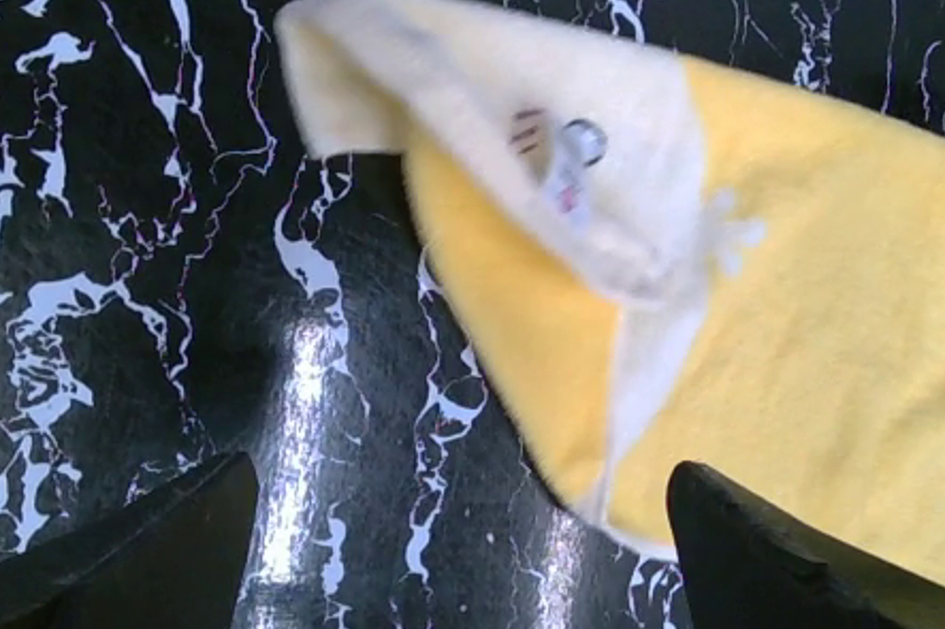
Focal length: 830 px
> Tell me the gap between the fingertips and the yellow towel seen at (x=698, y=261).
23.1 cm.
